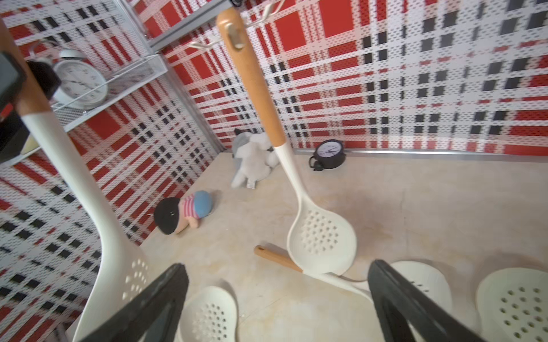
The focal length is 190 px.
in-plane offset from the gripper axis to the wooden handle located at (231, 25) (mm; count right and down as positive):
[-37, -115]
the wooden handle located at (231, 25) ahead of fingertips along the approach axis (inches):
4.8
